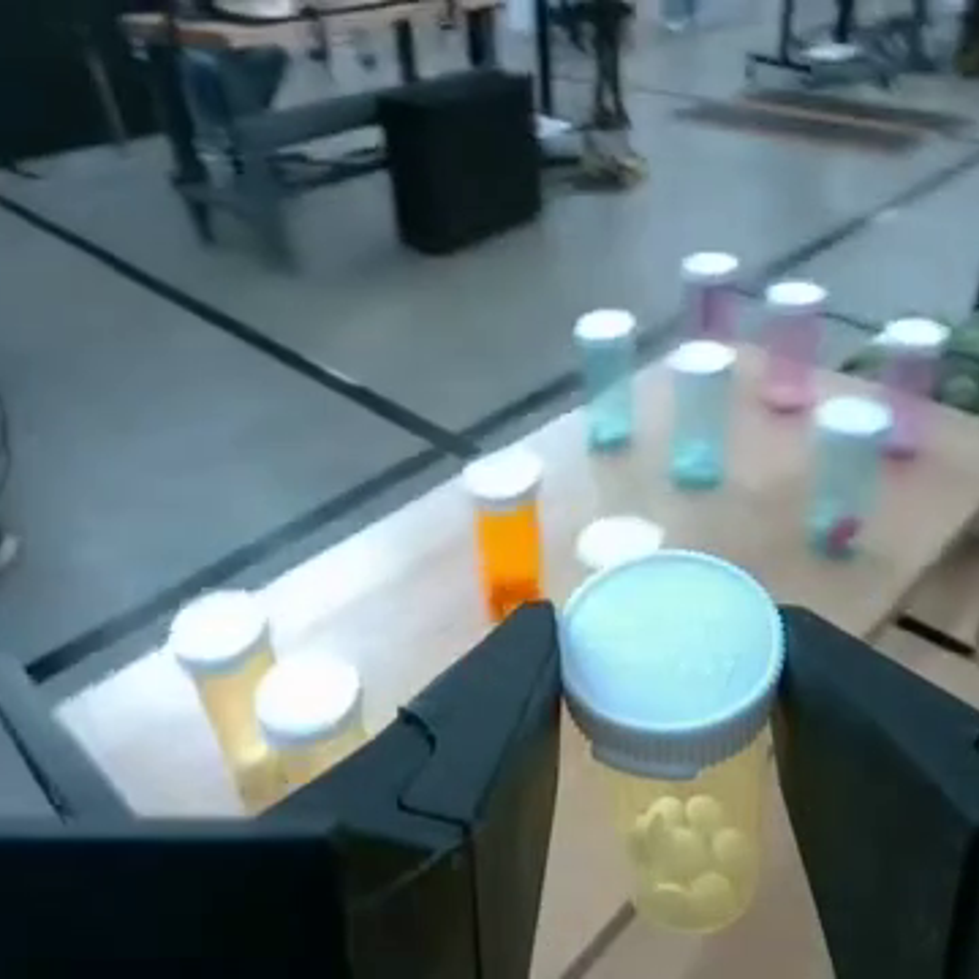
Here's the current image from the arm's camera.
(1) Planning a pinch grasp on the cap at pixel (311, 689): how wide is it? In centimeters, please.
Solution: Side to side, the width of the cap at pixel (311, 689) is about 2.6 cm.
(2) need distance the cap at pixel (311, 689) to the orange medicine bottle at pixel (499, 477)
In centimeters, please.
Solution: The orange medicine bottle at pixel (499, 477) lies at a distance from the cap at pixel (311, 689) of about 10.6 cm.
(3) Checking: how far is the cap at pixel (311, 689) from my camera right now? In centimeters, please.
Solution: The range from the camera to the cap at pixel (311, 689) is 22.3 cm.
